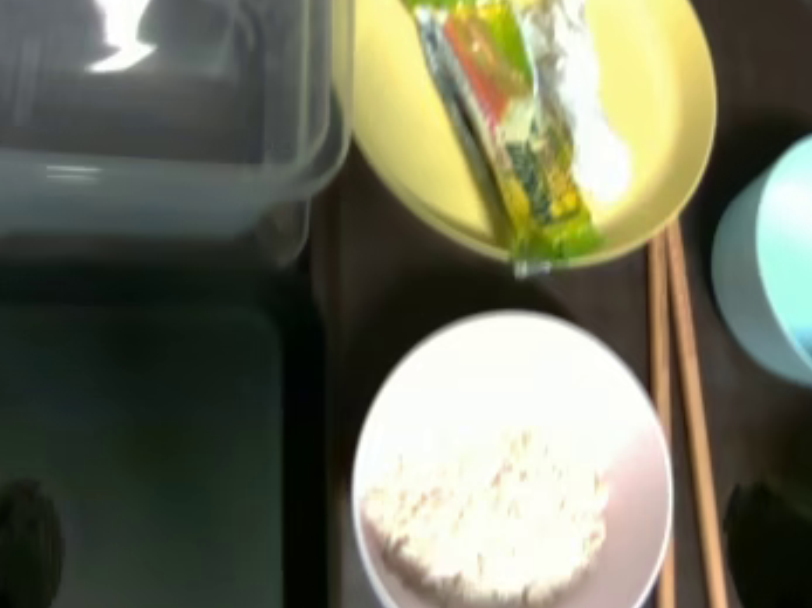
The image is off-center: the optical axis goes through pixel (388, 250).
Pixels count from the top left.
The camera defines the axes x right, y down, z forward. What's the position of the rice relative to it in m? (0.037, 0.099, 0.291)
